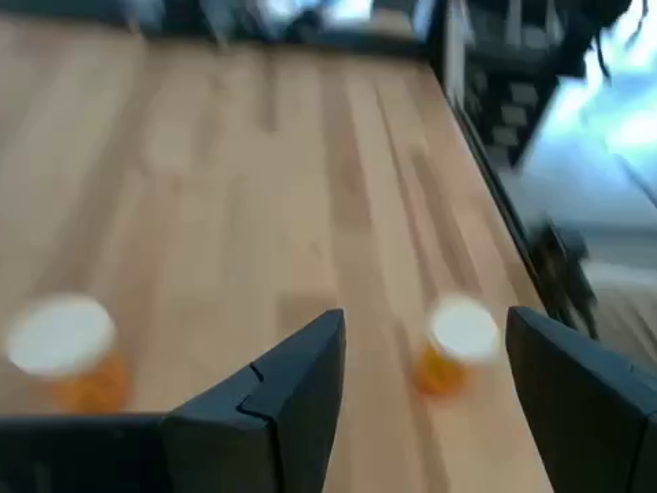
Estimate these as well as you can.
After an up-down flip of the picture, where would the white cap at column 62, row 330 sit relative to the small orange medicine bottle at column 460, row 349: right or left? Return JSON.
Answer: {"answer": "left"}
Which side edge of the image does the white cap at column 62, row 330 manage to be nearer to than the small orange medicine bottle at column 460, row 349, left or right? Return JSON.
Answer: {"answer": "left"}
